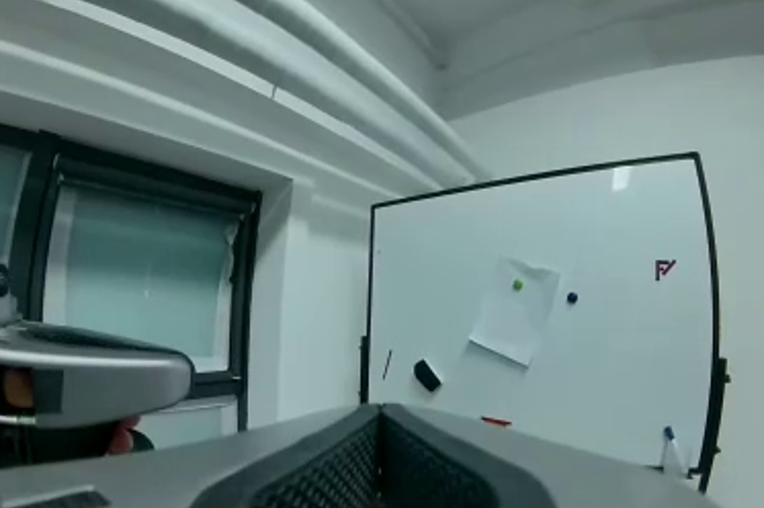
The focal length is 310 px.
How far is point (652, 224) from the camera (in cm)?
71.3
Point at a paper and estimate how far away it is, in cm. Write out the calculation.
Pixel: (508, 322)
Opposite edges: (484, 299), (546, 320)
Size in the image = √((546 - 484)² + (320 - 299)²) = 65 px
Actual size ≈ 20.7 cm
Depth = focal length · actual size / size in the image = 310 · 20.7 / 65 = 98.7 cm
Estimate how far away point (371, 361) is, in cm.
124.6
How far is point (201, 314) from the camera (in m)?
1.237
